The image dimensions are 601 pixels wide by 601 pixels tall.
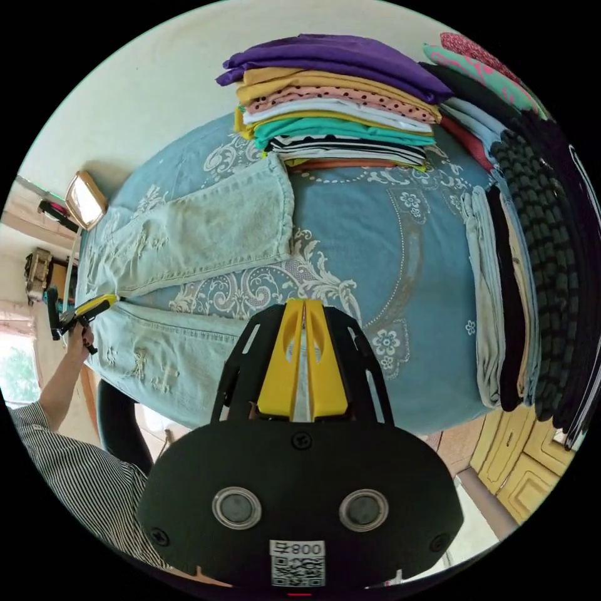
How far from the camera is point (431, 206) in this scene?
23.2cm

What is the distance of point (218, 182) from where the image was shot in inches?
12.58

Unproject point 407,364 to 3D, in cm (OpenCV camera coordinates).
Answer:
(14.9, 8.4, 21.7)

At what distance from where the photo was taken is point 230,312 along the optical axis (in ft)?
0.90

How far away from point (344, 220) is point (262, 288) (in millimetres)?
171

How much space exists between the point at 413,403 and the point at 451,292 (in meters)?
0.18

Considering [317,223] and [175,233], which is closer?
[317,223]

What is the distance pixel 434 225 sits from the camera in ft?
0.75

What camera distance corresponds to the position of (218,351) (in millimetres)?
268

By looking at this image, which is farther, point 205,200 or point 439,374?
point 205,200

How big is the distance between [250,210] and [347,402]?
0.33 meters

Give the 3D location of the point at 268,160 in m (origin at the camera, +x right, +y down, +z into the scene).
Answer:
(-0.059, -0.246, 0.236)

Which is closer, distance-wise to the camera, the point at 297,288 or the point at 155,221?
the point at 297,288

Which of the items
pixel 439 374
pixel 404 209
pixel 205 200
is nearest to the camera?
pixel 439 374

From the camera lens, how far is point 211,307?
0.28 m

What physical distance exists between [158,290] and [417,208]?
0.55m

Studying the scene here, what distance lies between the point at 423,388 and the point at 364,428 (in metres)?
0.24

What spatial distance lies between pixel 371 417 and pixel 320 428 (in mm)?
22

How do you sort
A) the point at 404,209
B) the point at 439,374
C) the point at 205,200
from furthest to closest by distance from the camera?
the point at 205,200, the point at 404,209, the point at 439,374

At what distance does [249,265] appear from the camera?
275mm

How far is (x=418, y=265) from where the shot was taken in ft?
0.76

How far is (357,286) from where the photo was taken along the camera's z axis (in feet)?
0.80

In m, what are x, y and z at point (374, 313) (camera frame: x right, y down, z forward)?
(0.101, 0.012, 0.235)
